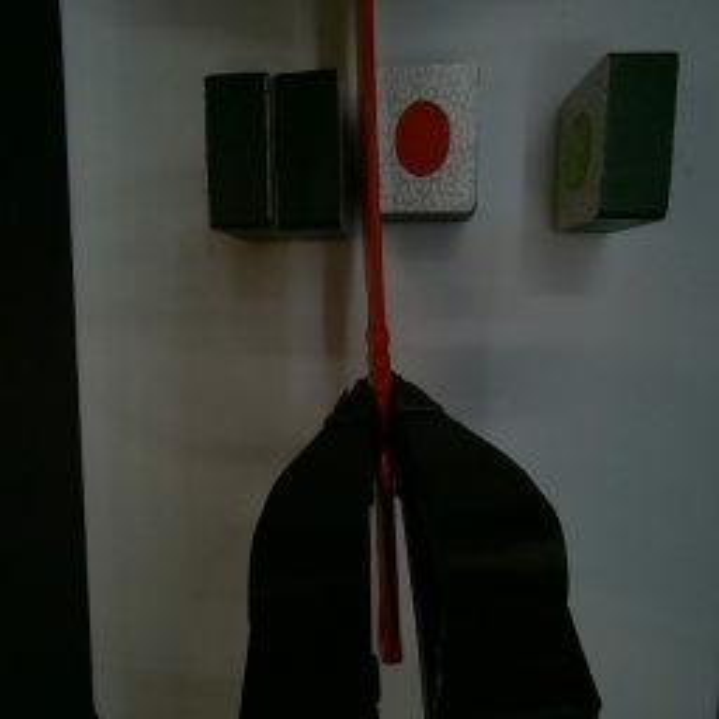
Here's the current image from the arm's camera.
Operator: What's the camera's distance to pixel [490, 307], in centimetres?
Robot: 16.9 centimetres
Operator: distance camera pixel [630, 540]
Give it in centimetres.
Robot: 17.3 centimetres
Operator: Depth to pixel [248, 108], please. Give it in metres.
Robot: 0.131 metres
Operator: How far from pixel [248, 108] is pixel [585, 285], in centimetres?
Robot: 12.9 centimetres
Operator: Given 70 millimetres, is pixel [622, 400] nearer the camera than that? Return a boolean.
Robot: False
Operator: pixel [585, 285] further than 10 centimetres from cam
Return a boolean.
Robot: True
